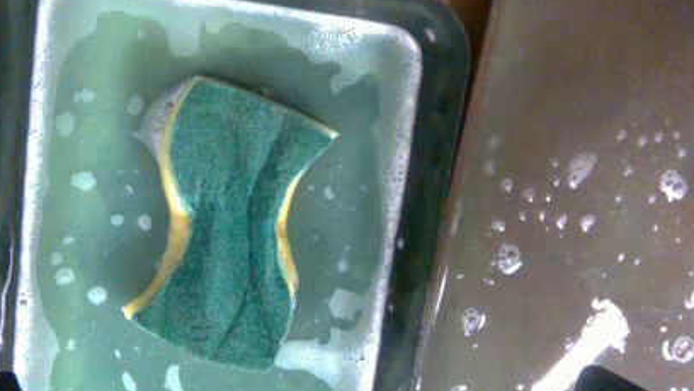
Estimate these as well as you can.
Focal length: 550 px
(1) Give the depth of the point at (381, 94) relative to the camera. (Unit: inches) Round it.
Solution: About 11 in.
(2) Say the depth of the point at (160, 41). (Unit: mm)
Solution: Looks like 242 mm.
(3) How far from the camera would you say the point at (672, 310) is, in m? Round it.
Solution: Close to 0.33 m.
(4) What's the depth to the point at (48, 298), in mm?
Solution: Somewhere near 246 mm.
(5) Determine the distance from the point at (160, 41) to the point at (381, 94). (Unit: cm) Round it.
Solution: My estimate is 10 cm.
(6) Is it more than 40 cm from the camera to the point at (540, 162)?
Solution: No
